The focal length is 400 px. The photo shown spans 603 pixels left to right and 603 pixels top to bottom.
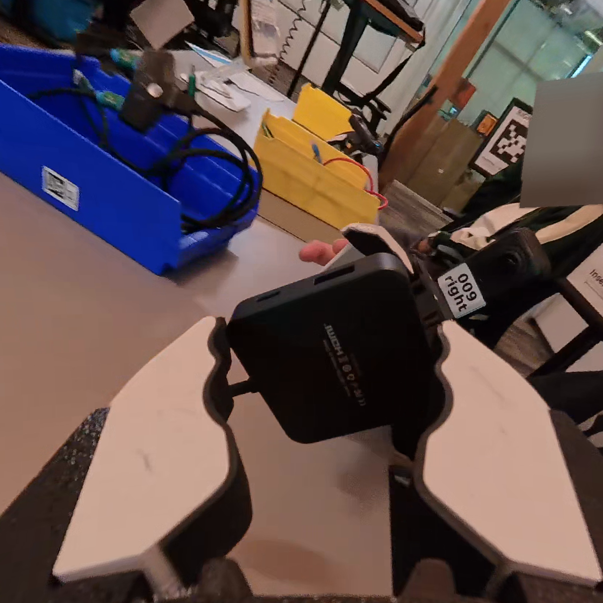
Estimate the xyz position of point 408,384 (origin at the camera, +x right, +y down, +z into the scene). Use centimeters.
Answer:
(3.6, 2.8, 12.7)

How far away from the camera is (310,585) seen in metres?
0.282

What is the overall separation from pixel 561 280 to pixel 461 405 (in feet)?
2.588

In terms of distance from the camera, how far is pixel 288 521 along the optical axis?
12.43 inches

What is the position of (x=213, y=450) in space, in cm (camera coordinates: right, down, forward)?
(-1.7, 3.0, 7.6)

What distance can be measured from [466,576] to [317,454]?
34.4 centimetres

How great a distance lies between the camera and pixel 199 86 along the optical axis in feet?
3.990

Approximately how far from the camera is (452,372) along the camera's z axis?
0.096 meters

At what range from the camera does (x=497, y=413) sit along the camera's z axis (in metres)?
0.082

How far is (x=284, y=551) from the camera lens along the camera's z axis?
29.5cm

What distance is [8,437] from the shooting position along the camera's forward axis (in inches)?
11.03

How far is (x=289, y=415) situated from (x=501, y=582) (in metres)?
0.093

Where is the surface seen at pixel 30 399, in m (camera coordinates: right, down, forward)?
(-0.200, 0.077, 0.308)

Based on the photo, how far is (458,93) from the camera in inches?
208.01

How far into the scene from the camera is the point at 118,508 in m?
0.065
